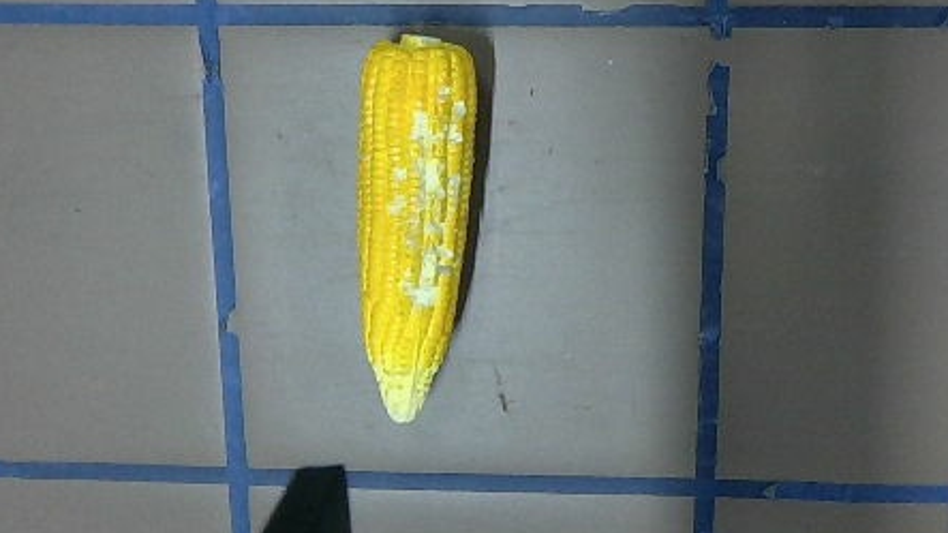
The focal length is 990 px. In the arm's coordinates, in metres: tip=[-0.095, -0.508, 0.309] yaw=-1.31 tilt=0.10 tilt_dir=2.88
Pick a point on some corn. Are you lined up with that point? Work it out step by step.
Corn: at (420, 78)
Going straight down, the gripper lands at: (625, 125)
Error right in the picture ≈ -0.089 m
Error up in the picture ≈ 0.029 m
Picture right, in the arm's axes = (cos(yaw), sin(yaw)) = (cos(-1.31), sin(-1.31)) = (0.258, -0.966)
Picture up, in the arm's axes = (-sin(yaw), cos(yaw)) = (0.966, 0.258)
Move = error right * picture right + error up * picture up = -0.089 * (0.258, -0.966) + 0.029 * (0.966, 0.258) = (0.005, 0.093) m
Target = tip + move = (-0.095, -0.508) + (0.005, 0.093) = (-0.090, -0.415) m
Distance to move = sqrt(0.005^2 + 0.093^2) = 0.093 m
Lined up (within 0.02 m)? 0.093 >= 0.02, so no
